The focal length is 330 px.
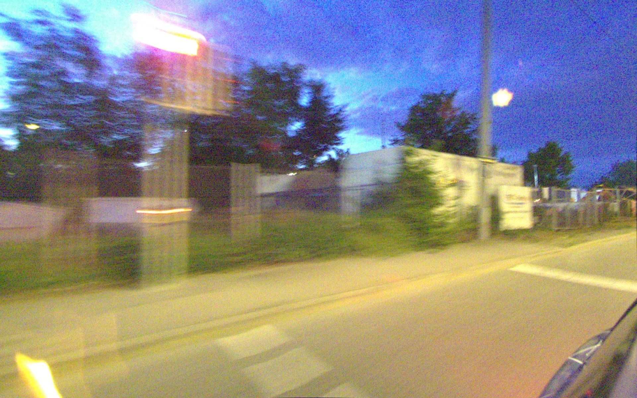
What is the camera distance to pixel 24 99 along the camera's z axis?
13.4 meters

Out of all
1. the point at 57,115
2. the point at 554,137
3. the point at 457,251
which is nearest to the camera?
the point at 457,251

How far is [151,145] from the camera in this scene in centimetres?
1586

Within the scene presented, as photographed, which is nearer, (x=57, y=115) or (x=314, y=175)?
(x=57, y=115)

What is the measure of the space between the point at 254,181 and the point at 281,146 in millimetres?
2288

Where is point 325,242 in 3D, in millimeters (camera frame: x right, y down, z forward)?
(227, 944, 6763)

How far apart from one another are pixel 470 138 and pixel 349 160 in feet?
69.5

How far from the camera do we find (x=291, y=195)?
13.9 meters

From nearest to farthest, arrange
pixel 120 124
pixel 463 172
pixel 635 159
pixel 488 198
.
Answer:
pixel 488 198, pixel 463 172, pixel 120 124, pixel 635 159

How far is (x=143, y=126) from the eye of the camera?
586 inches

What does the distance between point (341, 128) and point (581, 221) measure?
13.5 metres

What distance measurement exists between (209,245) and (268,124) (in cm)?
930

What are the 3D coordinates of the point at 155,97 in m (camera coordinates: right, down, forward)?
(-1.81, -1.07, 3.75)

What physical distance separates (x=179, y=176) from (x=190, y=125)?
2640 mm

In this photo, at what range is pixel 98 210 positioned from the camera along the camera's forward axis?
11.3m

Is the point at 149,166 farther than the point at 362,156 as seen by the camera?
Yes

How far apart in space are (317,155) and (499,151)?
24003mm

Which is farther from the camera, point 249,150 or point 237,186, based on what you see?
point 237,186

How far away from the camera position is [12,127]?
434 inches

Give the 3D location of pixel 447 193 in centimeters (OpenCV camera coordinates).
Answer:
(419, -6, 1032)

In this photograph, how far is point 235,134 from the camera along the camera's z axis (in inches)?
616

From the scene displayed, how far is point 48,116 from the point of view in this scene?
41.2 feet

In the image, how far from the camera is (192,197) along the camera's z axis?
1734 cm
